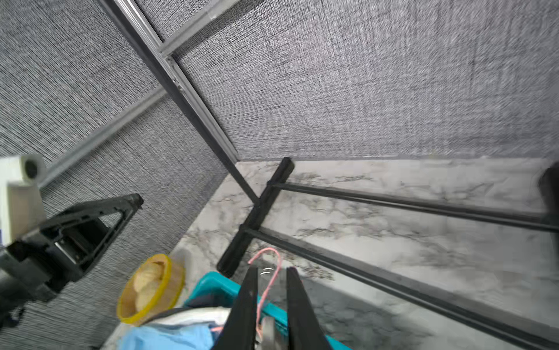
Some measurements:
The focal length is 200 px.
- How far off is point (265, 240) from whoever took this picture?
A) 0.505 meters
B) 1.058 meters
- A
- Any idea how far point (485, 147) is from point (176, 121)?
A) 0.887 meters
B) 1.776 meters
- A
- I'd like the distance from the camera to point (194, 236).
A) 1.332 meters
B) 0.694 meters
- B
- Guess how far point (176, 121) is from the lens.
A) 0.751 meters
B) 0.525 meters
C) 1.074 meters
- A
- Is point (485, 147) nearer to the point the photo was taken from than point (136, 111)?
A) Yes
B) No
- A
